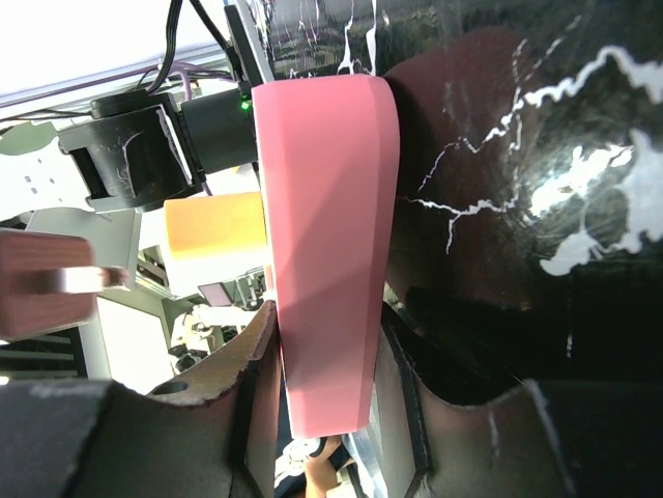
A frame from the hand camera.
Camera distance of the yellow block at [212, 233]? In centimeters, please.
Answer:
Somewhere near 17.7cm.
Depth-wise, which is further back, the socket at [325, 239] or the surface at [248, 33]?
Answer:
The surface at [248, 33] is the more distant one.
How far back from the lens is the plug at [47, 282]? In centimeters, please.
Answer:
I'd estimate 11.1cm.
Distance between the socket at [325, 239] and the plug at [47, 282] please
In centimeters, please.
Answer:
8.0cm or so.
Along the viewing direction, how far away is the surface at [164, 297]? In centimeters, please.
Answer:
It's about 391.8cm away.
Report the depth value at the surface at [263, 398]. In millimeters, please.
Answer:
Depth: 92mm.
